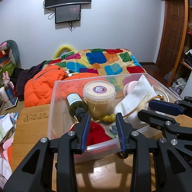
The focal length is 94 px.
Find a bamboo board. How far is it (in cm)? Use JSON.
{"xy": [33, 117], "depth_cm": 19.3}
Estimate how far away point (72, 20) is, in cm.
107.9
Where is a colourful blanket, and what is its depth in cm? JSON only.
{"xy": [103, 62], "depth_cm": 74.5}
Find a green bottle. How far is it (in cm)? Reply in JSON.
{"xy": [77, 103], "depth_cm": 17.9}
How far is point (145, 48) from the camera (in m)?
1.925
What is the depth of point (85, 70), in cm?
69.7
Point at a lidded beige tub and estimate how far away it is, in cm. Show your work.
Position in the image: (99, 91)
Edges: (95, 80), (106, 114)
Size in the image = √((106 − 95)² + (114 − 80)²) = 36 px
Actual size ≈ 7.8 cm
Depth = focal length × actual size / size in the image = 94 × 7.8 / 36 = 20.4 cm
